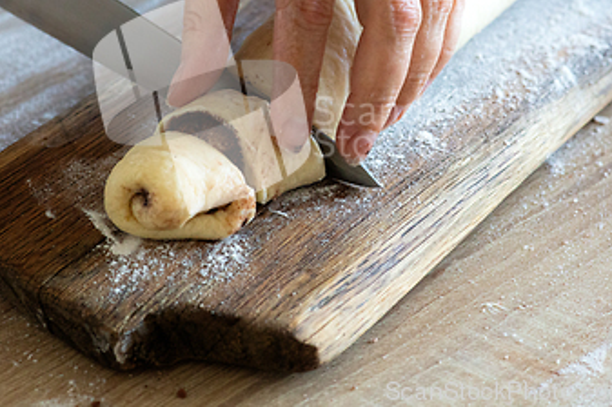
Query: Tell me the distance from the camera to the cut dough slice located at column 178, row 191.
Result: 33.4 cm
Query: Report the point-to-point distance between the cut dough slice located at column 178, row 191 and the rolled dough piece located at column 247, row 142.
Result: 3.4 cm
